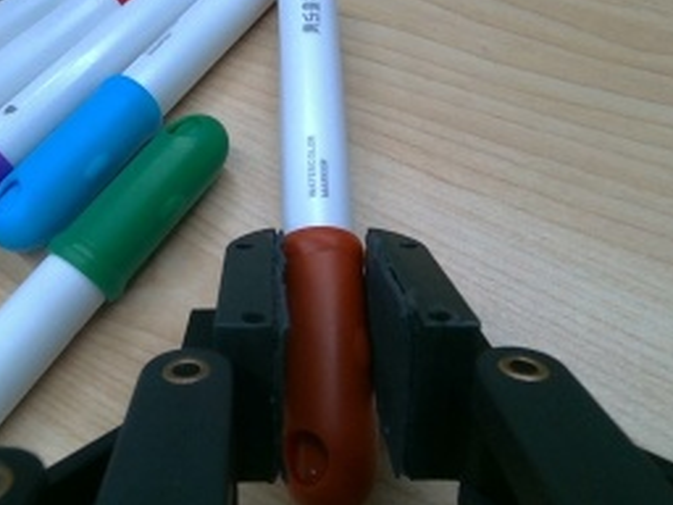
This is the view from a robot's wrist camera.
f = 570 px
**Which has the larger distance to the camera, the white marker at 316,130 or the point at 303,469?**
The white marker at 316,130 is the farther one.

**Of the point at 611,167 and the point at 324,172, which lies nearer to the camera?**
Closer: the point at 324,172

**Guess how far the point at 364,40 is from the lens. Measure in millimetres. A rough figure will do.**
163 mm, roughly.

